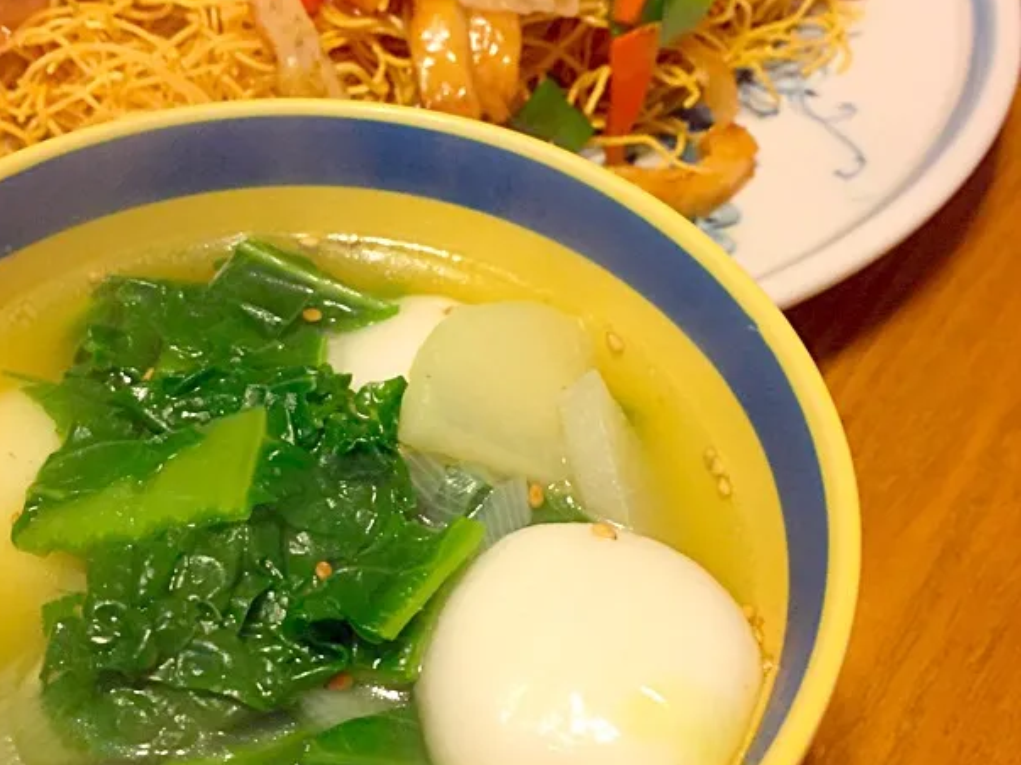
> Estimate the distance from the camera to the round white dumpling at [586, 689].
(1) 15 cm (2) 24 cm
(2) 24 cm
